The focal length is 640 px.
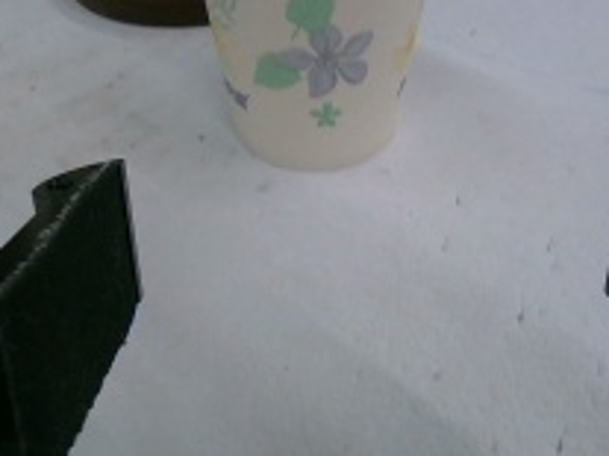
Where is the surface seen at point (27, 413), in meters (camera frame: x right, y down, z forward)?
(-0.031, 0.021, 0.072)

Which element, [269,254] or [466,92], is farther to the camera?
[466,92]

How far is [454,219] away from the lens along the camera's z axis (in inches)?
6.99

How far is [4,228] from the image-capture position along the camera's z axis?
0.177m

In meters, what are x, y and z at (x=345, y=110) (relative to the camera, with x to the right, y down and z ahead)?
(0.012, -0.033, 0.178)

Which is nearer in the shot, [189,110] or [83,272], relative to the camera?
[83,272]

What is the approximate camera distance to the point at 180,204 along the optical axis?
0.602ft

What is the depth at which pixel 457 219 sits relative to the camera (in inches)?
6.99

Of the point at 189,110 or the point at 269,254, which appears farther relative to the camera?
the point at 189,110

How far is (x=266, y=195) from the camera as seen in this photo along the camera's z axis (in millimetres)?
185

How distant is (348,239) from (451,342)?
4.0 centimetres

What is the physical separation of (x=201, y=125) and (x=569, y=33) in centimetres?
15.0

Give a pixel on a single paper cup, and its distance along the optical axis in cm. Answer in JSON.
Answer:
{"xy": [319, 19], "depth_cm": 15.6}

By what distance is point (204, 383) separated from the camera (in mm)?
143

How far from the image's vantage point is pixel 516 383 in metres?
0.141

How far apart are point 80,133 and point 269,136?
2.53 inches

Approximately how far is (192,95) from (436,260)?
0.105m

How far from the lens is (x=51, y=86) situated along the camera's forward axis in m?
0.225
